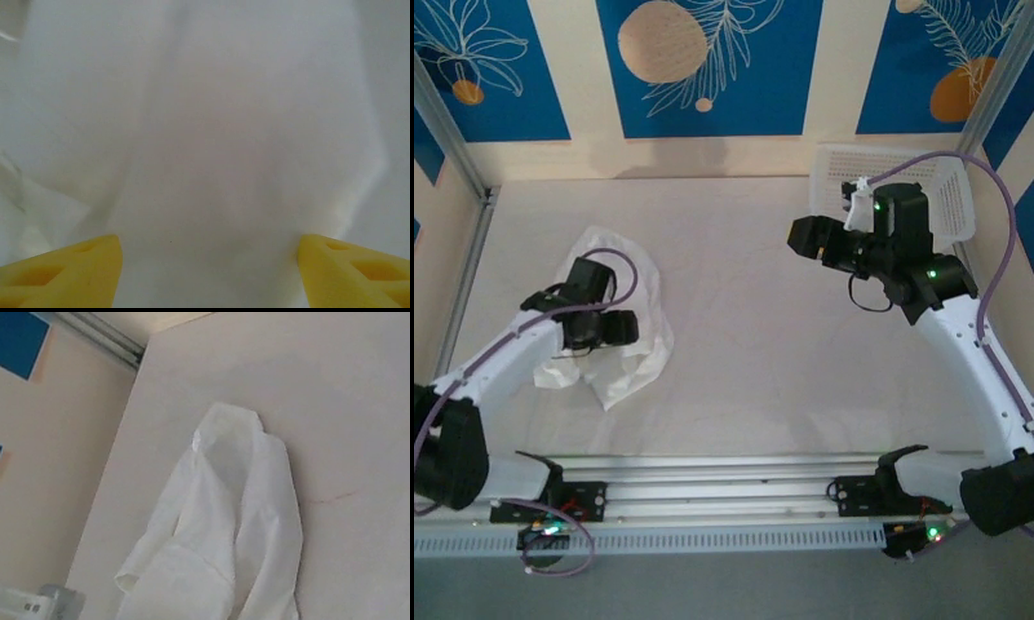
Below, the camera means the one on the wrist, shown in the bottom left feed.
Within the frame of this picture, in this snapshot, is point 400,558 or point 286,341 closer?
point 400,558

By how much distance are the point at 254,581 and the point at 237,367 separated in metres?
0.32

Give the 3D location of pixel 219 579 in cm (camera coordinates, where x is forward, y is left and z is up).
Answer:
(46.0, -1.3, -9.8)

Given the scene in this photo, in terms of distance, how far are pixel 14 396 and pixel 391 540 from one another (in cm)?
61.4

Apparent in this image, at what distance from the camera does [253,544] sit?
0.48 m

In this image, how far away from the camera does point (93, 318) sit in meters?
0.90

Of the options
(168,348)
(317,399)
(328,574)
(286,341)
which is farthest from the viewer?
(168,348)

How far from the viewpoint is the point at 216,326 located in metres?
0.77

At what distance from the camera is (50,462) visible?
0.86 m

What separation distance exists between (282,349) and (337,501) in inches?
9.05

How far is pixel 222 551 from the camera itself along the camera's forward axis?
1.557ft

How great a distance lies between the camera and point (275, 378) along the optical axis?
0.63 metres

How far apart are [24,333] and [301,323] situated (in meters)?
0.44

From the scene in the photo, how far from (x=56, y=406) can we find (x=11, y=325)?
0.13 m

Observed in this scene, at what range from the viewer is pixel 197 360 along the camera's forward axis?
30.37 inches

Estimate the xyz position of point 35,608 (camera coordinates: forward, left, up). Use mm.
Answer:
(400, 121, -104)

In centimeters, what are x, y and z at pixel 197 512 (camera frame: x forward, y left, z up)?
(51.1, 0.6, -4.4)

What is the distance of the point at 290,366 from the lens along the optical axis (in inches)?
24.38

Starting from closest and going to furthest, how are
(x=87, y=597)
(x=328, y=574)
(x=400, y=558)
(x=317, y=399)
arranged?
(x=400, y=558)
(x=328, y=574)
(x=317, y=399)
(x=87, y=597)

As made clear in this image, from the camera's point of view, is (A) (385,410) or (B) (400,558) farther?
(A) (385,410)

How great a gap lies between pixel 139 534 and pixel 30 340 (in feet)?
1.19

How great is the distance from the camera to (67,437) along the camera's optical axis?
0.88 m

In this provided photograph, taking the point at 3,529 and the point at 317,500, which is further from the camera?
the point at 3,529
